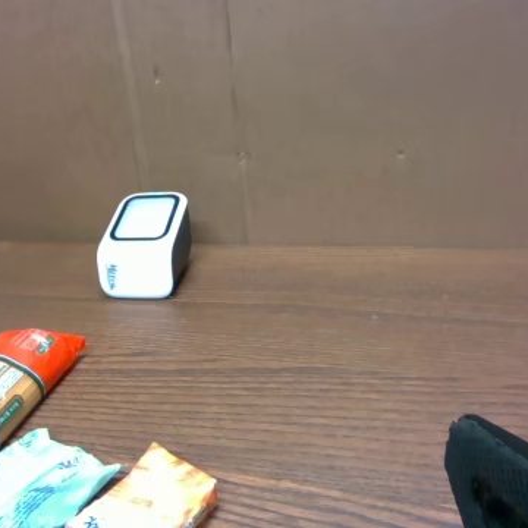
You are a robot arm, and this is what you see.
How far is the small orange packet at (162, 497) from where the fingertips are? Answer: 0.204 m
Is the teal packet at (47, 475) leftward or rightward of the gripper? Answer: left
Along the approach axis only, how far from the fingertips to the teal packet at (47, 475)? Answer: 0.138 m
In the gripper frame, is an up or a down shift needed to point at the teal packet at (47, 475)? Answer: down
